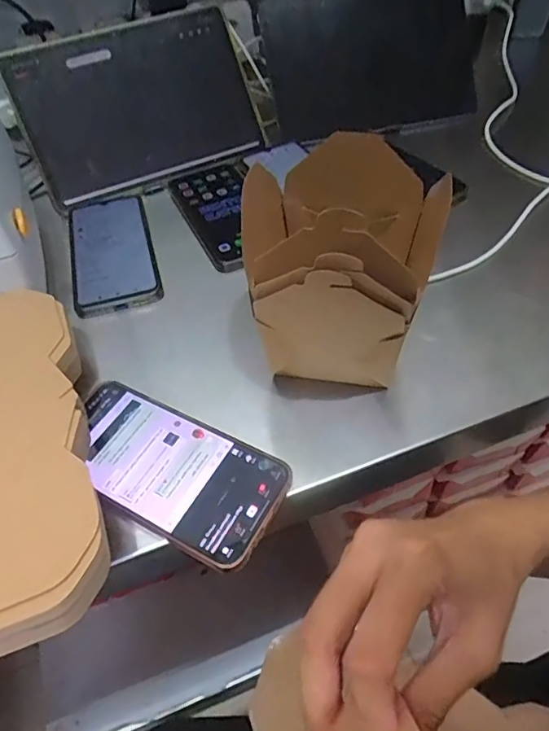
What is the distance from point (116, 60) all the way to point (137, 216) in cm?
18.7

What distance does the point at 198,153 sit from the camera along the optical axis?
621 mm

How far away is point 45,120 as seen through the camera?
55.9 centimetres

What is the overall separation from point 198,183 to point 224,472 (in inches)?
14.56

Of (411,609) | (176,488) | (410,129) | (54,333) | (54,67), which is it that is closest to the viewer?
(411,609)

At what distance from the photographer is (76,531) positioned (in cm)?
27.6

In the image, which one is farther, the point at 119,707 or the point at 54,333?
the point at 119,707

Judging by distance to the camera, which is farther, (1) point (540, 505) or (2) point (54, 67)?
(2) point (54, 67)

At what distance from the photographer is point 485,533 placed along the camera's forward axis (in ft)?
0.835

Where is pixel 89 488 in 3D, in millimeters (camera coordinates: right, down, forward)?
(-104, 69, 292)

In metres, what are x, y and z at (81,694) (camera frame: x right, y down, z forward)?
(-0.301, 0.514, 0.816)

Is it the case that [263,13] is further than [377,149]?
Yes

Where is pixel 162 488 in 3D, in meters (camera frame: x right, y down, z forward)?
(-0.072, 0.079, 0.335)

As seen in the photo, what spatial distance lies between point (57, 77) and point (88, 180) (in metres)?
0.108

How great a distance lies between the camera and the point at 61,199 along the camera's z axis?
571 mm

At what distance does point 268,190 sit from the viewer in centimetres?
36.7

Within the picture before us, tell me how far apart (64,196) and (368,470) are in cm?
44.8

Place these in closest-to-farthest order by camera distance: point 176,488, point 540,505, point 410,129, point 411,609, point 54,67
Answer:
point 411,609 → point 540,505 → point 176,488 → point 54,67 → point 410,129

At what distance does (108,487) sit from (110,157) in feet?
1.361

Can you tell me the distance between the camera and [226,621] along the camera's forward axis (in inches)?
34.36

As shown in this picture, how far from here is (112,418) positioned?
1.230 ft

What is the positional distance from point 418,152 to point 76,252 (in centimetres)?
44.5

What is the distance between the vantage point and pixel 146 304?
0.473m
